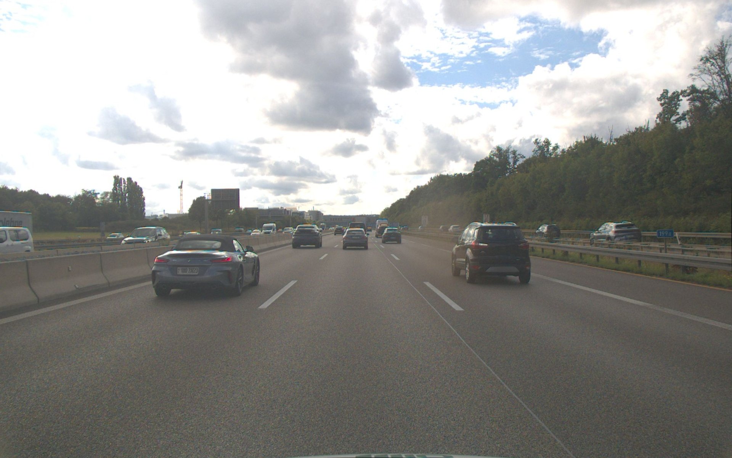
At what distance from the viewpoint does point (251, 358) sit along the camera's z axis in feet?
23.9

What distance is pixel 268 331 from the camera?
9.00 metres

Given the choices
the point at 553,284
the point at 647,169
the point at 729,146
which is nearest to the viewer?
the point at 553,284

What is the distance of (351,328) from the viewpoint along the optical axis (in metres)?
9.29

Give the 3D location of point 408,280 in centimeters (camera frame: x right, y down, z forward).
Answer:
(105, 151, 1774)

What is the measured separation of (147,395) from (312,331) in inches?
146

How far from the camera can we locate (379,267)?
921 inches

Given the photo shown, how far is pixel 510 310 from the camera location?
11.3 meters

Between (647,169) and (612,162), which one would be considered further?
(612,162)

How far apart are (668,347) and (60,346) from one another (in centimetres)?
778

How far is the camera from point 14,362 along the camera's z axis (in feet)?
23.4

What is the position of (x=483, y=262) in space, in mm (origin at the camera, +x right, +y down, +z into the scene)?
(2875, 917, 15880)

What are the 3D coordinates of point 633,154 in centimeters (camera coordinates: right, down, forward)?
(2510, -650, 5910)

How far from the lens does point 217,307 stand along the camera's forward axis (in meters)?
11.6

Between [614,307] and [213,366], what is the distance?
8.05 m

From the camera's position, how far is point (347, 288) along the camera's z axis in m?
15.2

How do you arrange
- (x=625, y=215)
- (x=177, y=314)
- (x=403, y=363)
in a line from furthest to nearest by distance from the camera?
(x=625, y=215)
(x=177, y=314)
(x=403, y=363)

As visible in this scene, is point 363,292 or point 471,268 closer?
point 363,292

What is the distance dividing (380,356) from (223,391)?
7.14 ft

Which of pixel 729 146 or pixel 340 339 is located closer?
pixel 340 339

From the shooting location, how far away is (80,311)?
36.9 ft

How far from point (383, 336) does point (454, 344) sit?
44.3 inches

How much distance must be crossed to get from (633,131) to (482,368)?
77.0m
